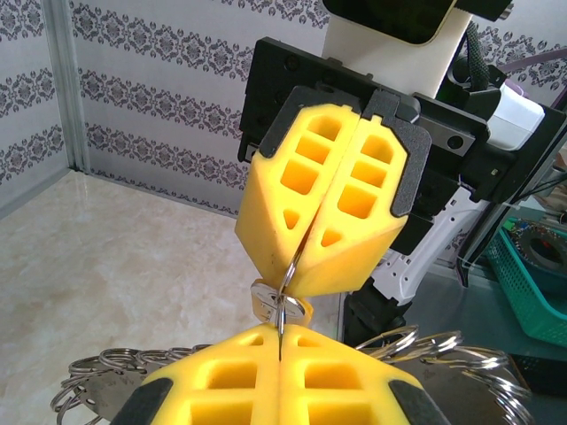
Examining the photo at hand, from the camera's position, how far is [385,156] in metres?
0.120

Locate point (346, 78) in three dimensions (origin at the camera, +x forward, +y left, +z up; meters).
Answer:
(0.139, -0.028, 0.055)

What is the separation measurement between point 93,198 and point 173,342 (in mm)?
432

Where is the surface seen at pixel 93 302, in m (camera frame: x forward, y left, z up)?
(0.592, 0.315, -0.149)

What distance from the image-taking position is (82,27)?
74.0cm

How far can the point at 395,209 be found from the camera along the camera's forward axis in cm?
10.5

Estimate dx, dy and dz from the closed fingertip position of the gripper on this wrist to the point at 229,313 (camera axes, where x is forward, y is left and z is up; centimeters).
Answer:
(53.8, 8.7, -14.4)

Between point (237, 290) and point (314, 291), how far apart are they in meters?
0.592

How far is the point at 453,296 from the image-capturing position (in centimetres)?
78.5

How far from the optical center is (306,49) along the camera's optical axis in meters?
0.676

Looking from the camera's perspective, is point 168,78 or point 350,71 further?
point 168,78

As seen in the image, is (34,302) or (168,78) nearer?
(34,302)

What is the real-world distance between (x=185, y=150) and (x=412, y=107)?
79.1 centimetres

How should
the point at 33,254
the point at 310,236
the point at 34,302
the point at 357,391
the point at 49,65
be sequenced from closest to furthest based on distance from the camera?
the point at 357,391, the point at 310,236, the point at 34,302, the point at 33,254, the point at 49,65

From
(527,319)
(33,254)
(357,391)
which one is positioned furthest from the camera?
(527,319)

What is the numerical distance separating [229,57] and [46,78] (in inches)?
16.54

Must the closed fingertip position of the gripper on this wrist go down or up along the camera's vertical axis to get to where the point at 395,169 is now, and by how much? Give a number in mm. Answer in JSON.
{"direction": "up", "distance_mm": 49}

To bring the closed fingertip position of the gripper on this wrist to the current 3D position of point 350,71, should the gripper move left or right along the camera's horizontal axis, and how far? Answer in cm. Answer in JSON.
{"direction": "right", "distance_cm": 2.9}

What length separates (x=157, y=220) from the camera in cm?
79.3

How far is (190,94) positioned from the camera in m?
0.777

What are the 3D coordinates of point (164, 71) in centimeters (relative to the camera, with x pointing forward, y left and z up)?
(76.0, 24.9, 31.6)

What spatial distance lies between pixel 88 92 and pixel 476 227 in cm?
95.7

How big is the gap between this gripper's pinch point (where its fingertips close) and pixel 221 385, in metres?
0.024

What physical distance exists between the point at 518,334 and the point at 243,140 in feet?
2.675

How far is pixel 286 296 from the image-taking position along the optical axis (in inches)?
3.92

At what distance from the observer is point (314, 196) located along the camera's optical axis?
0.341 ft
